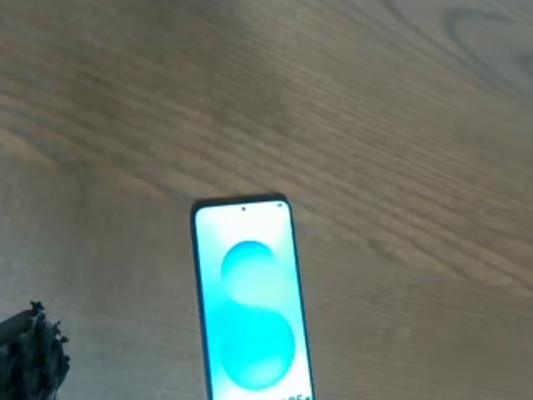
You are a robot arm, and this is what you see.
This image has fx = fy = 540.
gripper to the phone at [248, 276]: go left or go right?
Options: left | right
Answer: left
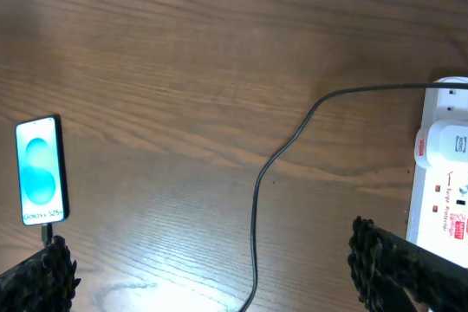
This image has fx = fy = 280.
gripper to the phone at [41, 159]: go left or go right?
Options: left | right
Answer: left
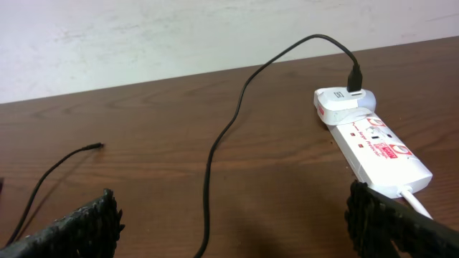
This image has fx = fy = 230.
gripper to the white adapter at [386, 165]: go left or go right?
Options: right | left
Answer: right
